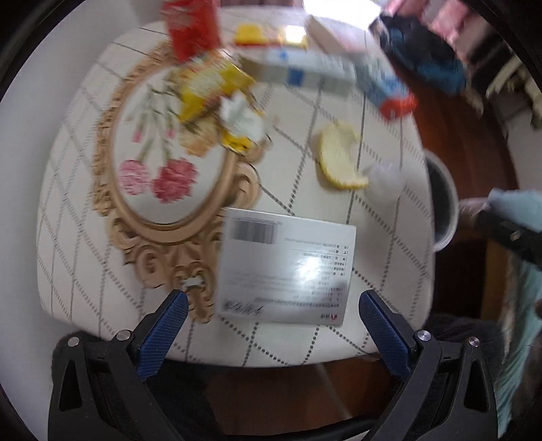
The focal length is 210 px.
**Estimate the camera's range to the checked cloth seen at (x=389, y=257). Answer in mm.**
171 mm.

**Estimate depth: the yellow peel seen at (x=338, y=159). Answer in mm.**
Roughly 176 mm from the viewpoint.

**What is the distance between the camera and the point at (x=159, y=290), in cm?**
Roughly 15.4 cm from the viewpoint.

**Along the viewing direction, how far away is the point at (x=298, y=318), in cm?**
Around 16.0 cm.

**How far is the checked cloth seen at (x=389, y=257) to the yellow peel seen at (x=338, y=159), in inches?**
It's about 4.0 in.

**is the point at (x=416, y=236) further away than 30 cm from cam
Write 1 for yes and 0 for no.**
0

